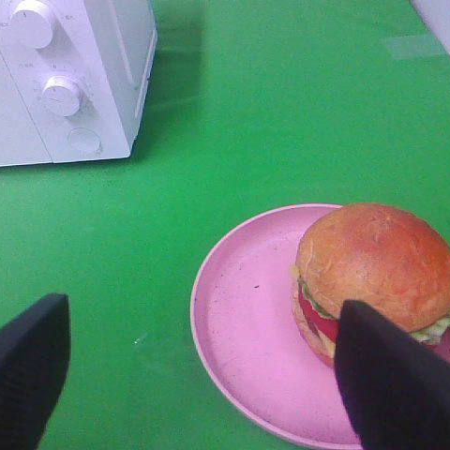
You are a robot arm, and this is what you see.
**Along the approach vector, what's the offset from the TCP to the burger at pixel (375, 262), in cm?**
16.2 cm

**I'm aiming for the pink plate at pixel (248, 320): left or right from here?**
right

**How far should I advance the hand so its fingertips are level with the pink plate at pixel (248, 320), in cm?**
23.0 cm

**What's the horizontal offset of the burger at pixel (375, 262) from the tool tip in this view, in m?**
0.110 m right

